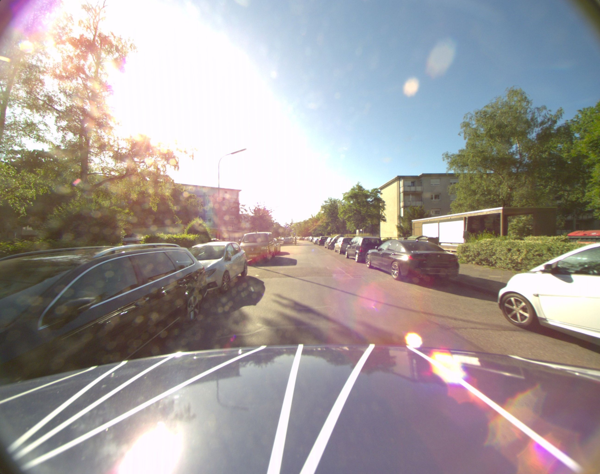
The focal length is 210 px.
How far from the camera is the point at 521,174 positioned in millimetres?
19040

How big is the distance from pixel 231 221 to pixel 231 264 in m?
61.1

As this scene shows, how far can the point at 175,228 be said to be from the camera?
20038 millimetres

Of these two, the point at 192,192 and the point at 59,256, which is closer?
the point at 59,256

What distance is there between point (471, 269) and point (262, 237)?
11.7 m

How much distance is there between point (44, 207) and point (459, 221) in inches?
2193

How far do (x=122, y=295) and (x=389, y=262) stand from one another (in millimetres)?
7774

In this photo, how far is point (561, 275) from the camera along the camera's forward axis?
3051 millimetres

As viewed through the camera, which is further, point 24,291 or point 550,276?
point 550,276

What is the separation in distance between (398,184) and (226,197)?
47590 mm

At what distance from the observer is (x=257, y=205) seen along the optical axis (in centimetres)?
5245

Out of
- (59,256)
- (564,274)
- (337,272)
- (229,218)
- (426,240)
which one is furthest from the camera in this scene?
(229,218)

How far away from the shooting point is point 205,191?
199 feet

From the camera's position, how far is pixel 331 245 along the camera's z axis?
23.5 m

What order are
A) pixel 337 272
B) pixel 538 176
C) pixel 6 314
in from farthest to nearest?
pixel 538 176 → pixel 337 272 → pixel 6 314

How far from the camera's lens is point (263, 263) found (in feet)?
45.1

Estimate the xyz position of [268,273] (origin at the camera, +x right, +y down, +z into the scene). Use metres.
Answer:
(-1.49, 1.57, 9.63)

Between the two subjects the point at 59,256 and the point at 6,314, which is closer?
the point at 6,314

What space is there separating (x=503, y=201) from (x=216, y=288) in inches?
1183

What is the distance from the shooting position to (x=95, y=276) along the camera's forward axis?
88.5 inches

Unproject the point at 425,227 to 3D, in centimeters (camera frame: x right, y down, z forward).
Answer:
(1320, -128, 2240)

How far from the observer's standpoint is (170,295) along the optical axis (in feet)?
10.4

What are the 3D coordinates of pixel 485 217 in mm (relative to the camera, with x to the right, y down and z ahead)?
(14727, -1747, 16876)
